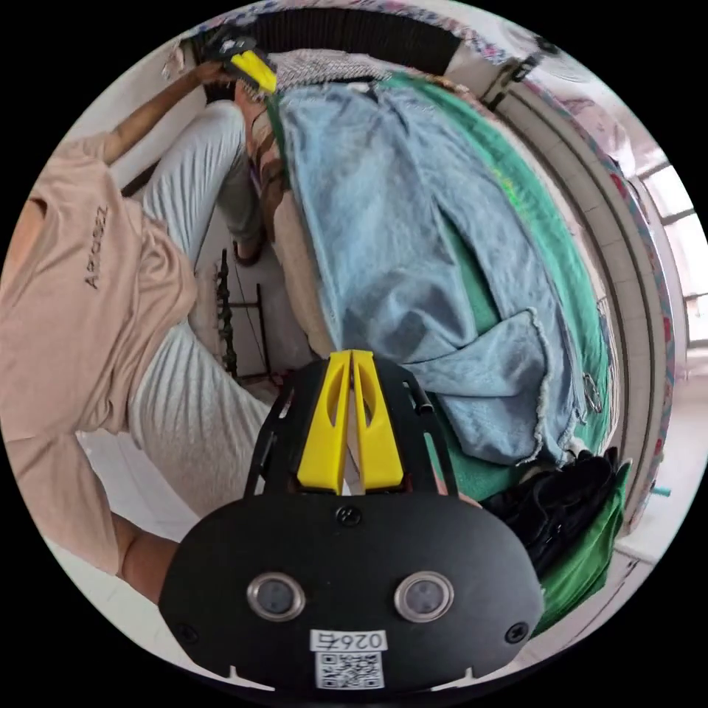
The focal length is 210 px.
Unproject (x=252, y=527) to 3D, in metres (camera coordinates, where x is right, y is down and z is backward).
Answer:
(-0.027, 0.044, -0.040)

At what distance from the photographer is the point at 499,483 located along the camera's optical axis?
27.8 cm

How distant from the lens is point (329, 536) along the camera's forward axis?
4.0 cm

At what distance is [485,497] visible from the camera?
0.910 feet

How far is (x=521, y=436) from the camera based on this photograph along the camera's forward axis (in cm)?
27.3

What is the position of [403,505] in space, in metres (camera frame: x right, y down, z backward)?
(0.013, 0.039, -0.047)

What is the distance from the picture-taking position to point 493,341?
0.265 meters

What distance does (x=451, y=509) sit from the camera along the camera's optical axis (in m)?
0.044

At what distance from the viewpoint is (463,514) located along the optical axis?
4.3 cm

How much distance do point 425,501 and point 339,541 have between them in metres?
0.025

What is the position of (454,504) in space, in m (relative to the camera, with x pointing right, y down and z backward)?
(0.027, 0.040, -0.045)

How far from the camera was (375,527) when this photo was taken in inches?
1.65

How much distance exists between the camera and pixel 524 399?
28.4cm
